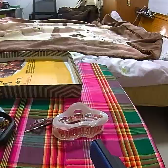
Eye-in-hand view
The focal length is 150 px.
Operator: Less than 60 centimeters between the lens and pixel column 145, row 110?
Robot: No
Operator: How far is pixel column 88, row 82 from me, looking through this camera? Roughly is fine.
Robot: 41 centimeters
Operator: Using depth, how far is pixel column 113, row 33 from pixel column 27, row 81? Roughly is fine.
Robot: 141 centimeters
